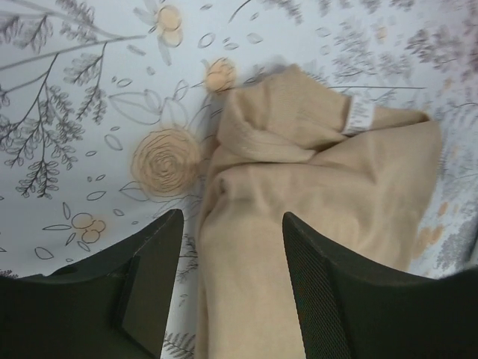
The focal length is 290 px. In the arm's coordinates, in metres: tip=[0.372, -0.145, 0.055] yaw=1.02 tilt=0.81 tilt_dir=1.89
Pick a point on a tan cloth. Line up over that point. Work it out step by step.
Tan cloth: pixel (362, 187)
Where the gripper would land: (210, 205)
Offset right in the picture ~ 0.111 m
Offset up in the picture ~ -0.002 m
Picture right, in the arm's axes = (cos(yaw), sin(yaw)) = (cos(1.02), sin(1.02)) = (0.523, 0.852)
Picture up, in the arm's axes = (-sin(yaw), cos(yaw)) = (-0.852, 0.523)
Move = offset right * picture right + offset up * picture up = 0.111 * (0.523, 0.852) + (-0.002) * (-0.852, 0.523) = (0.060, 0.094) m
New position = tip + move = (0.372, -0.145) + (0.060, 0.094) = (0.432, -0.051) m
Distance to move = sqrt(0.060**2 + 0.094**2) = 0.112 m
Lined up before moving (within 0.02 m)? 0.112 >= 0.02, so no
